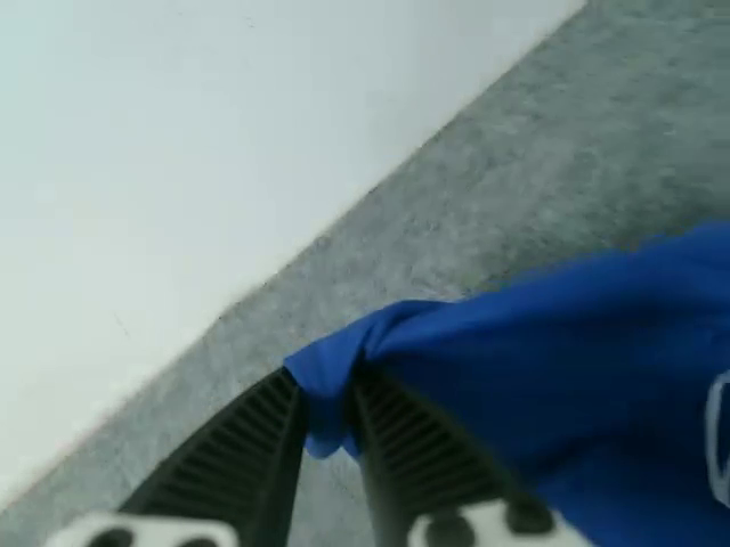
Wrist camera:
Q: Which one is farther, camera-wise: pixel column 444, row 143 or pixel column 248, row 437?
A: Pixel column 444, row 143 is the farther one.
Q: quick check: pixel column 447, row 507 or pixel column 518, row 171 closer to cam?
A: Pixel column 447, row 507.
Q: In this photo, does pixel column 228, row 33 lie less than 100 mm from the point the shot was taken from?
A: Nope.
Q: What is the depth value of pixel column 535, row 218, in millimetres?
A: 276 mm.
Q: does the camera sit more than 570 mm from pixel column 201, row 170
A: Nope.
